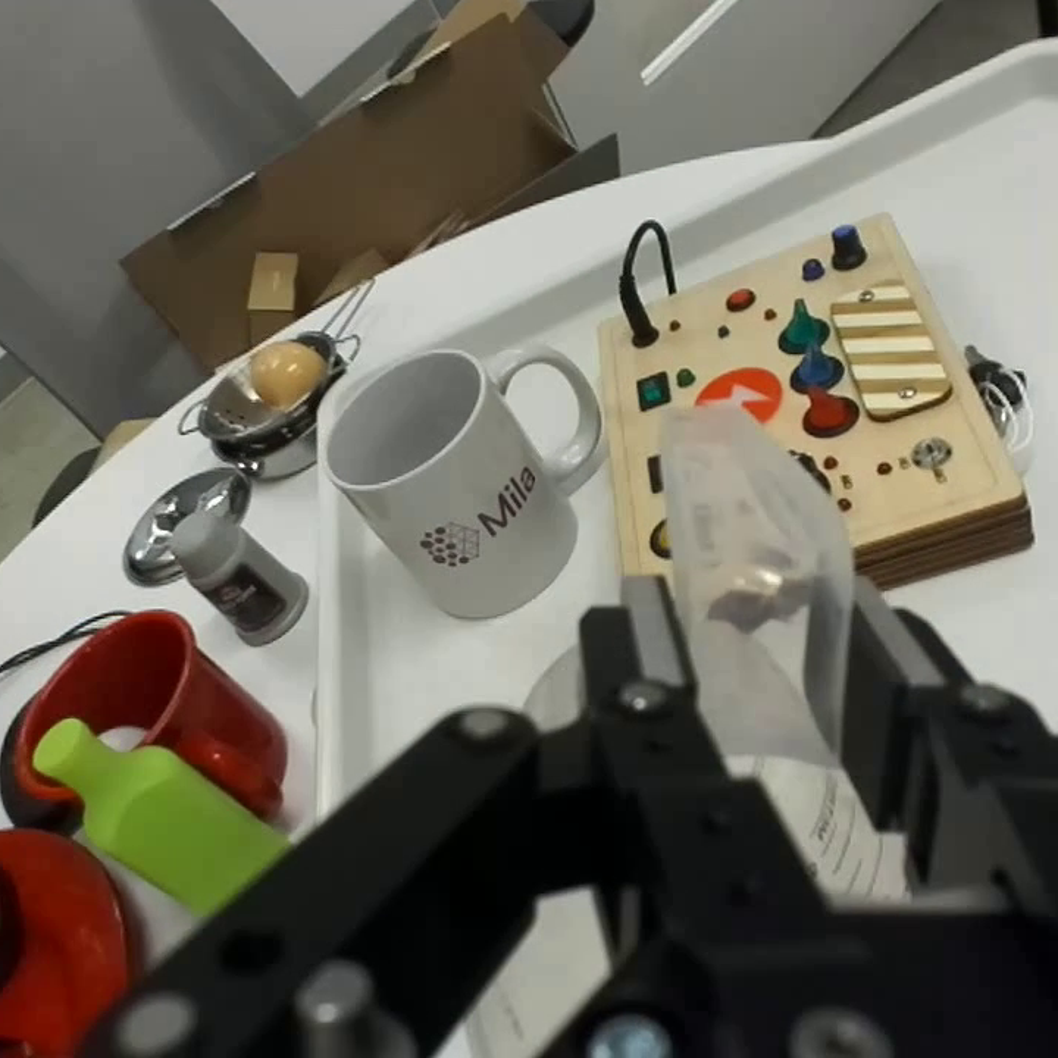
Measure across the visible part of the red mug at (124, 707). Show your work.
Actual size ≈ 10.3 cm
Endpoints: (33, 700), (275, 720)
Size in pixels = √((275 - 33)² + (720 - 700)²) = 243 px
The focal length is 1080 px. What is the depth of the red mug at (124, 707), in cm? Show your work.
Depth = focal length × actual size / size in pixels = 1080 × 10.3 / 243 = 45.8 cm
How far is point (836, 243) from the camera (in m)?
0.511
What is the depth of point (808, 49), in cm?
233.5
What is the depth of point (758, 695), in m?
0.155
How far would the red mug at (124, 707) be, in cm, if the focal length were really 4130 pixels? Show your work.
Depth = focal length × actual size / size in pixels = 4130 × 10.3 / 243 = 175.1 cm
